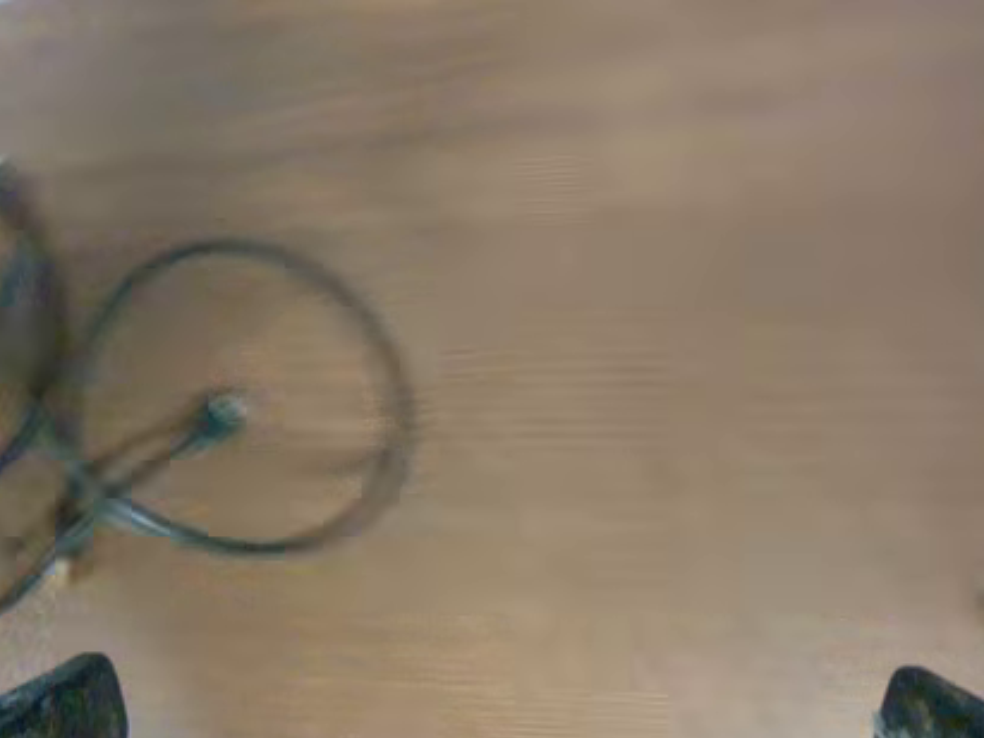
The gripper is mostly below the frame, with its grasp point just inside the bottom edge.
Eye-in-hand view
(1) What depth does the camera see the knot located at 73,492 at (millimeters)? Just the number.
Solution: 373
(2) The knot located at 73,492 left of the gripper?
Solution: yep
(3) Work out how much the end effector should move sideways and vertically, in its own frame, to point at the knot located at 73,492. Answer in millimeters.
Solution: left by 212; down by 112
